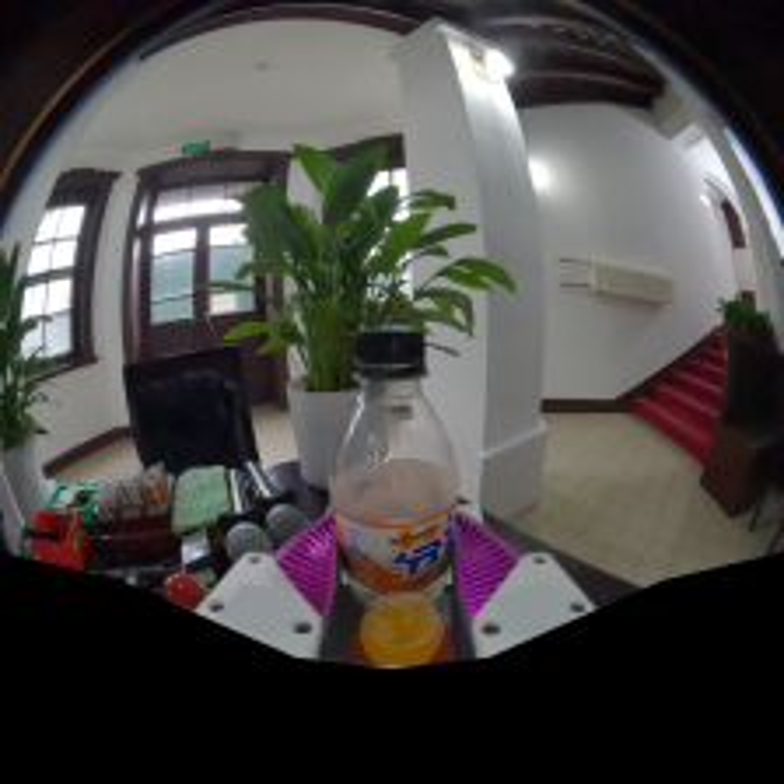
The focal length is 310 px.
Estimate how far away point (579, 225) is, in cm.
211.3
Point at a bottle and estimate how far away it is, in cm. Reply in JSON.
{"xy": [393, 477], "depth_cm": 10.2}
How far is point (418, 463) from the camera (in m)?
0.105
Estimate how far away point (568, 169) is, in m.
1.967
